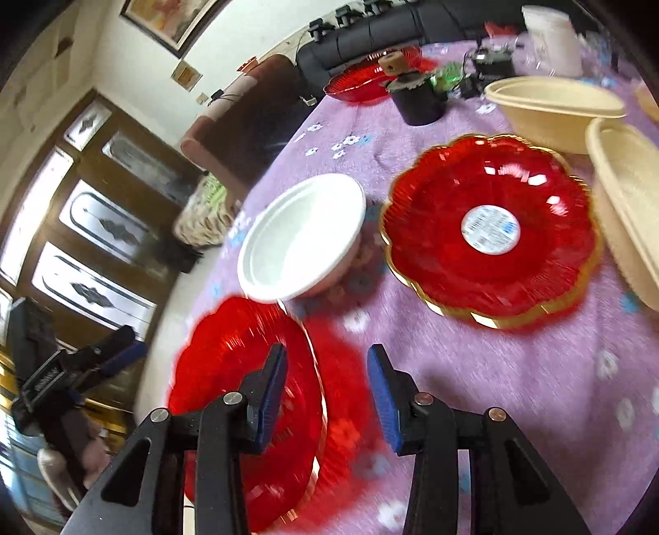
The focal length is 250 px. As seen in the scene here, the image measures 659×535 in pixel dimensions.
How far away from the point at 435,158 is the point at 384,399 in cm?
18.8

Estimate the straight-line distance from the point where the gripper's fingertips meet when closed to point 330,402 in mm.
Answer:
59

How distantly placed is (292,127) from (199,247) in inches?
71.52

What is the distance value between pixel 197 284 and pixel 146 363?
1334mm

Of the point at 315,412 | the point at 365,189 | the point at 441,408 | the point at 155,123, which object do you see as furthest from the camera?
the point at 155,123

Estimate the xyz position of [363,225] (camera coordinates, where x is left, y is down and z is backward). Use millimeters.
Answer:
(-35, -53, -223)

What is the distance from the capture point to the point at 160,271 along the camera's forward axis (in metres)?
2.553

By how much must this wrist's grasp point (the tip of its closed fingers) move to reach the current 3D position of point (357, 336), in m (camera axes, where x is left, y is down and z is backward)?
(-0.022, 0.001, -0.049)

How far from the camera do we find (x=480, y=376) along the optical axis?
11.9cm

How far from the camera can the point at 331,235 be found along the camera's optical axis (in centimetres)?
22.5

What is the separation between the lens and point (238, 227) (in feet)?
1.160

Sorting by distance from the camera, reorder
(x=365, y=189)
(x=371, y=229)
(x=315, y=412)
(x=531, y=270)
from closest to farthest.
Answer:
(x=531, y=270), (x=315, y=412), (x=371, y=229), (x=365, y=189)

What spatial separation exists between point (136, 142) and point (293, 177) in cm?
322.2

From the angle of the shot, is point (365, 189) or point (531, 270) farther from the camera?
point (365, 189)

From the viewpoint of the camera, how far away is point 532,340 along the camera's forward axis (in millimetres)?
107

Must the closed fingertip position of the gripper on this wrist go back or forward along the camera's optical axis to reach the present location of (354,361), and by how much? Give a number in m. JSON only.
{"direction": "forward", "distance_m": 0.041}

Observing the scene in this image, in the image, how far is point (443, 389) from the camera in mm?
129

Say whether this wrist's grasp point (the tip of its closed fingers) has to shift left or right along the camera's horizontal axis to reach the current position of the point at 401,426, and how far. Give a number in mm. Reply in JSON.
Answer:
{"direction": "right", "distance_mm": 22}

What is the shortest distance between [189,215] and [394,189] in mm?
2379

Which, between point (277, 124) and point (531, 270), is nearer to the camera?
point (531, 270)

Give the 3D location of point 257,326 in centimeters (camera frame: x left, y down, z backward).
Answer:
(6.0, 3.7, -21.5)

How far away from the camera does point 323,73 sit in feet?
3.550

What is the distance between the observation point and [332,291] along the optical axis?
0.689 feet

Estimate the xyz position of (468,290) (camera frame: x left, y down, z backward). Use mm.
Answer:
(-90, 4, -141)

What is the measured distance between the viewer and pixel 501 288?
13.0 cm

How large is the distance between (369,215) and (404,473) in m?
0.208

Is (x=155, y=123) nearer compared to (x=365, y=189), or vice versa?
(x=365, y=189)
